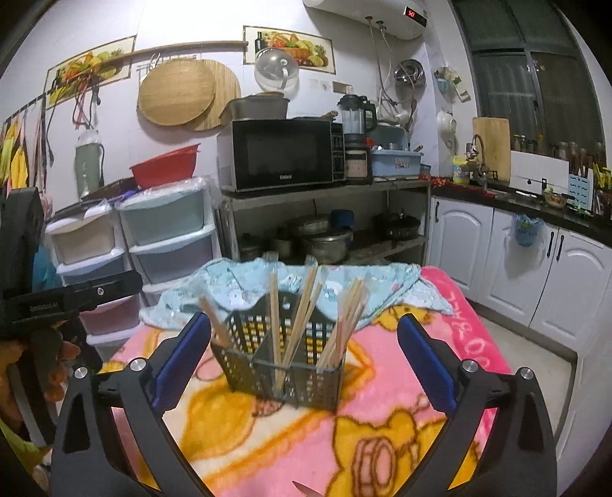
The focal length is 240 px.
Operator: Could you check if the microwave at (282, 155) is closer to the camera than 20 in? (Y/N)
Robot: N
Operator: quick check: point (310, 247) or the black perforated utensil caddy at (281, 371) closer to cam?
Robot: black perforated utensil caddy at (281, 371)
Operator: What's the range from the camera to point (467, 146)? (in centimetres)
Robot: 112.2
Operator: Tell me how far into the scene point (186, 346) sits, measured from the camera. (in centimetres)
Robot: 8.4
